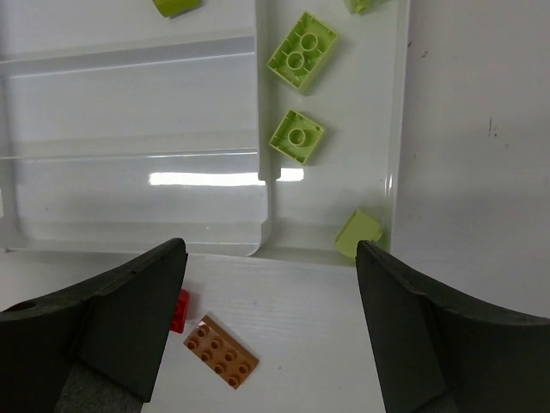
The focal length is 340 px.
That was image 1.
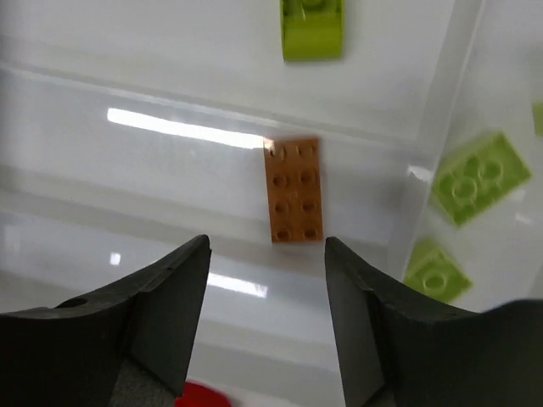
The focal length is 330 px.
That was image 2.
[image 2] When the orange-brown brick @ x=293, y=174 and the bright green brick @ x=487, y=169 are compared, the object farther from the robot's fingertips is the bright green brick.
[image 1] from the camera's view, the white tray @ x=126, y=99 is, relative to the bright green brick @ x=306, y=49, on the left.
